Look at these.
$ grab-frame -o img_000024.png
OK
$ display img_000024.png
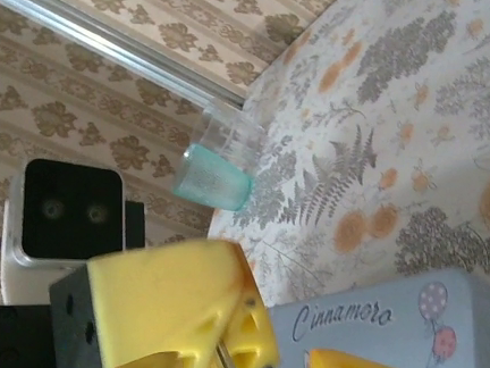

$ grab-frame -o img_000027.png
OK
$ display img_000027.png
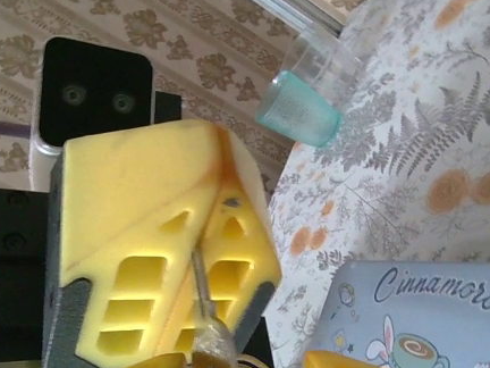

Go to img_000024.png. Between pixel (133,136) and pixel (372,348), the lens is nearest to pixel (372,348).
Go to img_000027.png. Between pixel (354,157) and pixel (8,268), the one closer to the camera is pixel (8,268).
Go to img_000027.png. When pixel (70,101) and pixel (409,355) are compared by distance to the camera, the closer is pixel (70,101).
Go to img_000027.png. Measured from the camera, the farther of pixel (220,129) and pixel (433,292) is pixel (433,292).
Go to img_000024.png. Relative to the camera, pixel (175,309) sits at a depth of 10.0 centimetres.
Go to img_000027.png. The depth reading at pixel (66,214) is 8.8 centimetres.
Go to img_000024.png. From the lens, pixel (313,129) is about 53.6 centimetres away.
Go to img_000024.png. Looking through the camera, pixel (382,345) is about 20.6 centimetres away.
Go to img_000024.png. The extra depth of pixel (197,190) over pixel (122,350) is 49.9 centimetres.
